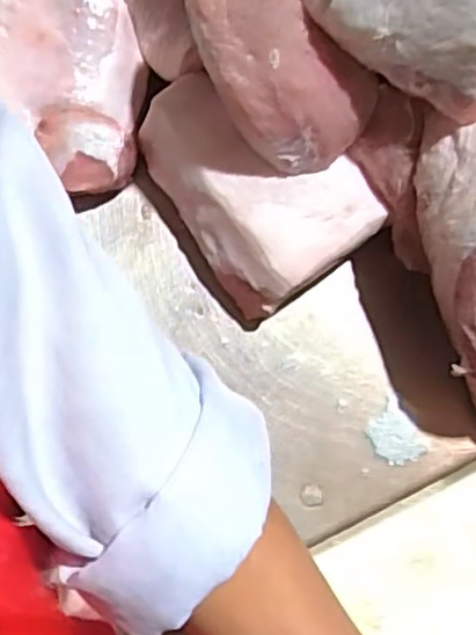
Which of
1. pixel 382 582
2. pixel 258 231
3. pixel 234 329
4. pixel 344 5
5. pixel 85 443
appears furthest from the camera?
pixel 234 329

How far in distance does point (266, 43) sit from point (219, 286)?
7.48 inches

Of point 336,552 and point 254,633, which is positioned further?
point 336,552

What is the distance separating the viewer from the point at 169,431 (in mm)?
281

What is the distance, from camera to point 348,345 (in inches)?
23.27

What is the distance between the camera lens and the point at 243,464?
0.30 m

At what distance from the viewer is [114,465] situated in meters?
0.28

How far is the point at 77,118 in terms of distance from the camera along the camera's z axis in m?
0.55

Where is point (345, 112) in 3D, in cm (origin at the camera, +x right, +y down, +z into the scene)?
(7.4, -14.2, 50.5)

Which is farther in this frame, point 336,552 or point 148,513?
point 336,552

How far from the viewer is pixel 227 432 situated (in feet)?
1.00

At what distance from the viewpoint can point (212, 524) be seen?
28.4 cm

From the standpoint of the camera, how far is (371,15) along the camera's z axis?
1.478ft

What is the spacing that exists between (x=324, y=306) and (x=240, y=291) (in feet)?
0.25

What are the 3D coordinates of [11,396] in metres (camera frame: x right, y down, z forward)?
(-0.079, 0.027, 0.246)

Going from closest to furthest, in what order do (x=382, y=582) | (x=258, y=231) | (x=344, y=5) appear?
1. (x=382, y=582)
2. (x=344, y=5)
3. (x=258, y=231)

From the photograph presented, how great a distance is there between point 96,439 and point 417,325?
0.39 metres

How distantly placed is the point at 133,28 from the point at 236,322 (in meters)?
0.25

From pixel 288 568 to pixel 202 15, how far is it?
338 mm

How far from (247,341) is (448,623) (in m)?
0.26

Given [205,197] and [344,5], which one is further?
[205,197]

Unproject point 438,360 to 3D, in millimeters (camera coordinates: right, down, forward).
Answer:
(158, 34, 600)

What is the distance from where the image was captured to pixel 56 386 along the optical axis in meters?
0.27
